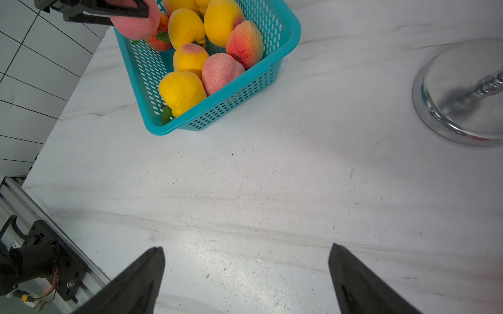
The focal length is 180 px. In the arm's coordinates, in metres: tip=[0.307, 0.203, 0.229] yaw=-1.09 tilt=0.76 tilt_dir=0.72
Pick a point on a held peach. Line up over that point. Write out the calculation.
Held peach: pixel (136, 24)
Going straight down, the gripper lands at: (274, 225)
Error right in the image ≈ -0.186 m
Error up in the image ≈ 0.276 m
Image right, in the arm's axes = (cos(yaw), sin(yaw)) = (cos(-1.09), sin(-1.09)) = (0.462, -0.887)
Image up, in the arm's axes = (-sin(yaw), cos(yaw)) = (0.887, 0.462)
Move = error right × image right + error up × image up = -0.186 × (0.462, -0.887) + 0.276 × (0.887, 0.462) = (0.159, 0.292) m
Goal = tip + move = (0.307, 0.203) + (0.159, 0.292) = (0.466, 0.495) m
Length of the move = √(0.159² + 0.292²) = 0.332 m
Lined up to begin with (within 0.02 m)? 0.332 ≥ 0.02, so no
